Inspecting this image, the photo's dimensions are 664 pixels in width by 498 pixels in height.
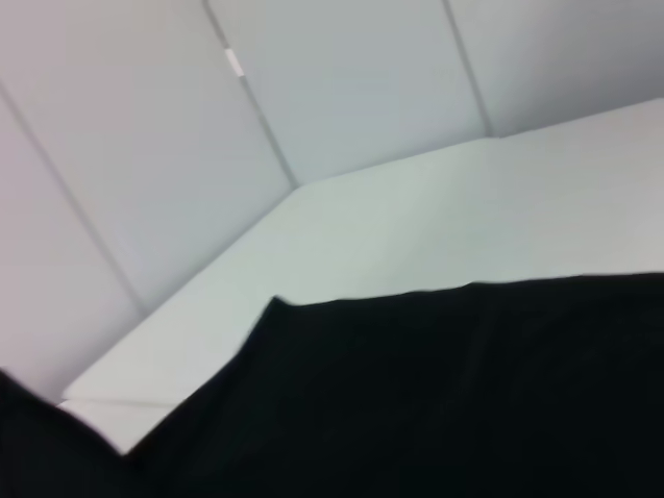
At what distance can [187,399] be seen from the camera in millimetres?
658

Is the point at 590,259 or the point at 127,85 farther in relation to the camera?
the point at 127,85

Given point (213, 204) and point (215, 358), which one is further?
point (213, 204)

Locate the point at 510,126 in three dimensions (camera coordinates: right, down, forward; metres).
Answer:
(0.271, -0.186, 0.962)

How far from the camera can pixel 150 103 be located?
3.328ft

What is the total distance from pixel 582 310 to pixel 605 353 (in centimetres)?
5.9

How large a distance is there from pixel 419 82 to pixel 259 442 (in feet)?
2.123

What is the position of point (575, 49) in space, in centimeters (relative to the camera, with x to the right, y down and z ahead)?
(32.9, -27.0, 85.9)

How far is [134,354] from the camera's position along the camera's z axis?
850 mm

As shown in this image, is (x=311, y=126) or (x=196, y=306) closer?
(x=196, y=306)

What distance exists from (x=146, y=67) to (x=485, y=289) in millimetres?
686

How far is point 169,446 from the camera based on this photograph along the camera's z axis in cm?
59.7

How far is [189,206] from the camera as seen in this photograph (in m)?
1.060

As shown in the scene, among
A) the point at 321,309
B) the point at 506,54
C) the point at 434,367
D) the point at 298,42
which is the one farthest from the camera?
the point at 298,42

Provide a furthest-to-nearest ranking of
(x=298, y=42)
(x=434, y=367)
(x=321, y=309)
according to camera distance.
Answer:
(x=298, y=42)
(x=321, y=309)
(x=434, y=367)

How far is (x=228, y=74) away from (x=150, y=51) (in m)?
0.152

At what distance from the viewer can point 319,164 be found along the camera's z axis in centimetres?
117.4

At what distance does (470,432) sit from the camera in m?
0.436

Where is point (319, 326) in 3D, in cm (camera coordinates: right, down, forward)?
(-1.3, 8.3, 67.3)

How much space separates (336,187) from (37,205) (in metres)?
0.476

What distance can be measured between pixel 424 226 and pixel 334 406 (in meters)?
0.326

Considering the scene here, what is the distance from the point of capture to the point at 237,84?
114.0cm

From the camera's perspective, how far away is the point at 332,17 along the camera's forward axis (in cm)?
99.5
